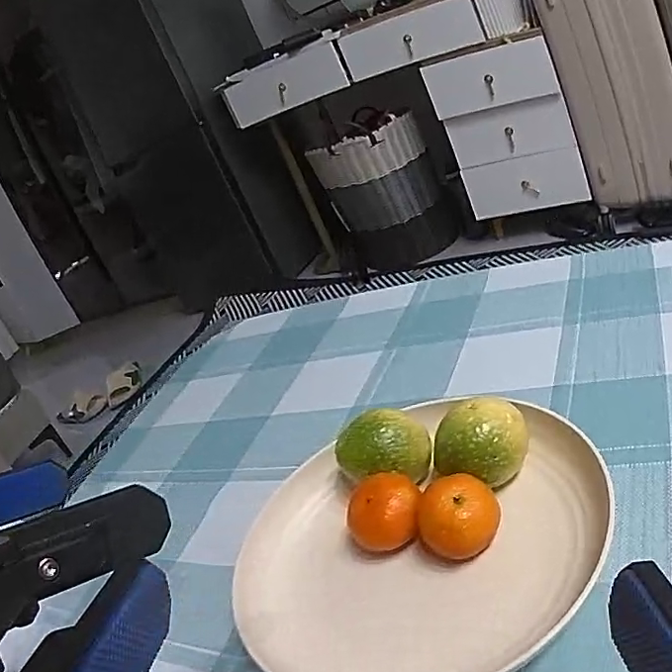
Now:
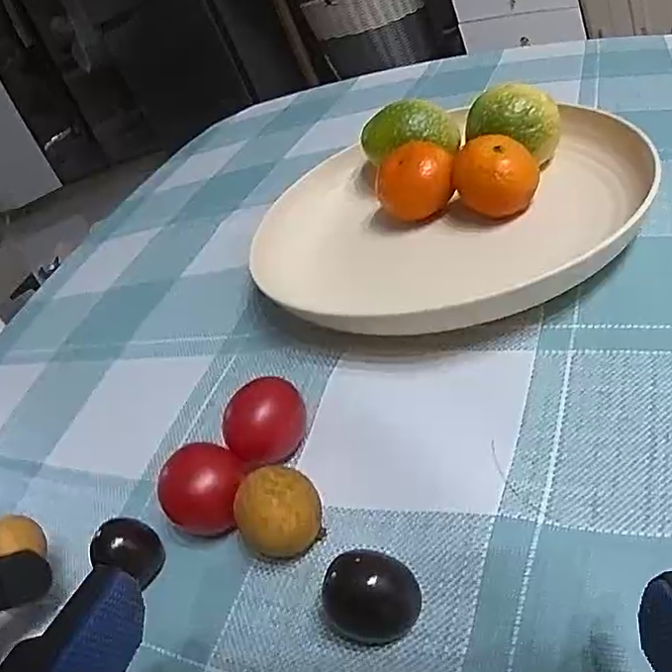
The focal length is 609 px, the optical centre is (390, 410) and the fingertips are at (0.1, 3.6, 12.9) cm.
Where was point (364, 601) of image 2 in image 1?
out of view
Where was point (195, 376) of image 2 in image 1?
out of view
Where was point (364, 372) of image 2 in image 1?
out of view
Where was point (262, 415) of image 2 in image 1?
out of view
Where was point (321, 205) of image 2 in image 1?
[299, 521]
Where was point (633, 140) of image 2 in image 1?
[595, 469]
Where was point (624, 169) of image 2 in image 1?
[585, 497]
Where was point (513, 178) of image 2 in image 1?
[472, 529]
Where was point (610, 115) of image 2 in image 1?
[572, 420]
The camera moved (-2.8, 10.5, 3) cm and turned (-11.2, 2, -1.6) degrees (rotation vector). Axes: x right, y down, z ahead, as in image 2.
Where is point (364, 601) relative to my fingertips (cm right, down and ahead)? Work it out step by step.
Same point in image 1: out of view, so can't triangulate
Estimated depth ≈ 14.7 cm
Right of the camera ≈ -0.6 cm
Down from the camera ≈ 4.8 cm
Offset = (right, down, depth) - fingertips = (-0.6, 4.8, 14.7) - (0.1, 3.6, 12.9) = (-0.7, 1.2, 1.8) cm
Between the fingers? maybe
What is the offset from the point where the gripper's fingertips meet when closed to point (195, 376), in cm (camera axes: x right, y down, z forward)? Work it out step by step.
Same point in image 1: out of view, so can't triangulate
Estimated depth ≈ 27.5 cm
Right of the camera ≈ -9.1 cm
Down from the camera ≈ -1.6 cm
Offset = (right, down, depth) - fingertips = (-9.1, -1.6, 27.5) - (0.1, 3.6, 12.9) = (-9.2, -5.2, 14.6) cm
Between the fingers? no
